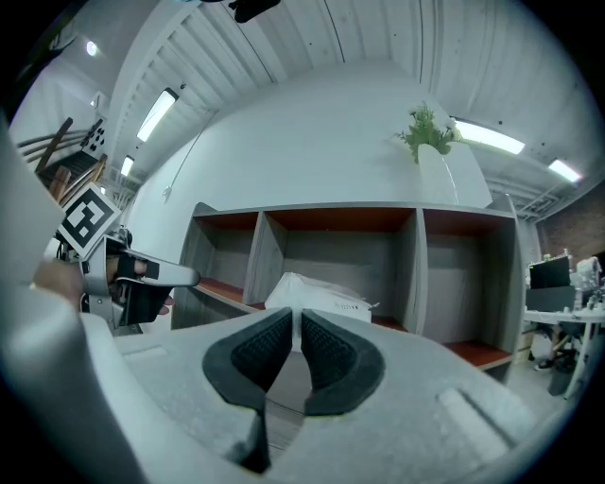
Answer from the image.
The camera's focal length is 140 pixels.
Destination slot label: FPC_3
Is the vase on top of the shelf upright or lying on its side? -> It is upright.
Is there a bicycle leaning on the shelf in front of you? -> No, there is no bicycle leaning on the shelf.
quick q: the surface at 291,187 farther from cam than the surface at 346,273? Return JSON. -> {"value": true}
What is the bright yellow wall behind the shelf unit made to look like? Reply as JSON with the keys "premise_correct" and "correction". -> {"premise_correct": false, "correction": "The wall behind the shelf unit is plain white, not bright yellow."}
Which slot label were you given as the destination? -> FPC_3
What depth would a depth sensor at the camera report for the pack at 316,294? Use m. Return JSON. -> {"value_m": 0.112}
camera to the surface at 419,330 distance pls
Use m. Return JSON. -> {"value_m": 0.151}
